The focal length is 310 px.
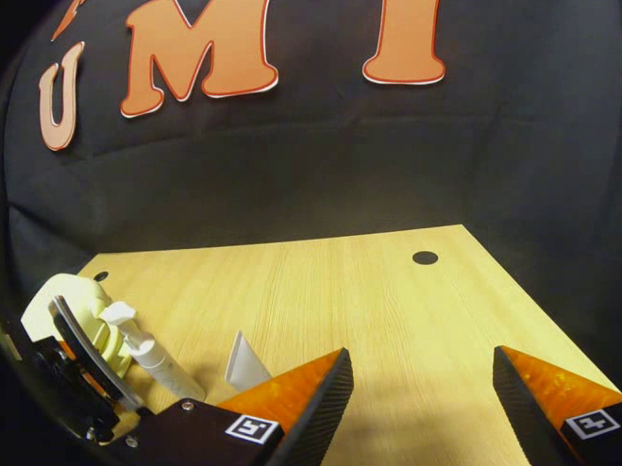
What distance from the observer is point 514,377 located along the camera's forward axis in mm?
92

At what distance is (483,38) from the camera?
416mm

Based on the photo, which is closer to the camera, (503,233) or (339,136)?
(339,136)

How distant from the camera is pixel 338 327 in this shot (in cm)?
45.3

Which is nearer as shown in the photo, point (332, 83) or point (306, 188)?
point (332, 83)

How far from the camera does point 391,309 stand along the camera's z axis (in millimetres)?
466

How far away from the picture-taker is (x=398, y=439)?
0.841 feet

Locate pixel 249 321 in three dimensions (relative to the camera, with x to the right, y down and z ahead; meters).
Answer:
(-0.113, 0.167, 0.496)

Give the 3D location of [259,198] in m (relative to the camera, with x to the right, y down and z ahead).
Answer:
(-0.117, -0.082, 0.659)

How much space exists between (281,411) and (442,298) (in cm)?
43.9

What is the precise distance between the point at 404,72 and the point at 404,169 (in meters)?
0.235

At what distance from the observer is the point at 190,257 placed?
72.5 centimetres

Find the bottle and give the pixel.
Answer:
[163,358]

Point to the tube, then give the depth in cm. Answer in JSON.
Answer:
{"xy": [243, 364], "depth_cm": 23.8}

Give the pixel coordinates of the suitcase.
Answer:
[68, 302]

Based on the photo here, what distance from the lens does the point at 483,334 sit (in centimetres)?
36.8

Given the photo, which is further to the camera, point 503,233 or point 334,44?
point 503,233

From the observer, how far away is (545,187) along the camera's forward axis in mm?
536

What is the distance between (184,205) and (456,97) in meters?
0.652

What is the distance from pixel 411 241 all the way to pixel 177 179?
21.96 inches
